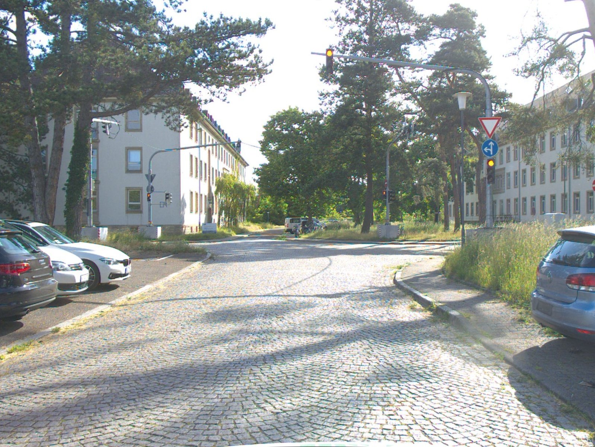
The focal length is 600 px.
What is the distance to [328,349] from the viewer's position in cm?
711

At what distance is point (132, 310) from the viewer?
10559mm

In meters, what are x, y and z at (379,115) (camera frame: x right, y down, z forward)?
(6.66, -8.40, 48.86)

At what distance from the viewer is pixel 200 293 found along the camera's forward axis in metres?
12.7

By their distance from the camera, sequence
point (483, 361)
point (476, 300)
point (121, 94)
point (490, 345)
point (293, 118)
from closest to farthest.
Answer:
point (483, 361), point (490, 345), point (476, 300), point (121, 94), point (293, 118)

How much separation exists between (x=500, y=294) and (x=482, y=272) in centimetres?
177

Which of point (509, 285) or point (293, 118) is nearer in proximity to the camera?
point (509, 285)

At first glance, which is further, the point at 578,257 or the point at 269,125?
the point at 269,125

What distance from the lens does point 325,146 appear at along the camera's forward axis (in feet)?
162

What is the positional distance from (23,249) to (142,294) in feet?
16.5

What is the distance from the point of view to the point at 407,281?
1451 cm

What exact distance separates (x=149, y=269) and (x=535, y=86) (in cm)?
1776

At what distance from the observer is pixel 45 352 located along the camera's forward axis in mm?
7507

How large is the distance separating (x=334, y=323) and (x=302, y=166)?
2124 inches

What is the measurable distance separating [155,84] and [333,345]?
1944 cm

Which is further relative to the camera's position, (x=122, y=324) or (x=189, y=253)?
(x=189, y=253)

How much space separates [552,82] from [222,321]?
2259 centimetres

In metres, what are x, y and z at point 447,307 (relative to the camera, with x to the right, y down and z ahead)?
(2.45, 1.31, 9.80)

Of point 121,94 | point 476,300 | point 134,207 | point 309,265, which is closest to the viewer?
point 476,300

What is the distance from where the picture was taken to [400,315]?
9908 mm

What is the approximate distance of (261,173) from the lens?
207 feet

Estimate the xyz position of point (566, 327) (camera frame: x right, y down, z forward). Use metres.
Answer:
(3.06, 1.13, 6.77)

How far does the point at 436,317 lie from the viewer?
9.62m
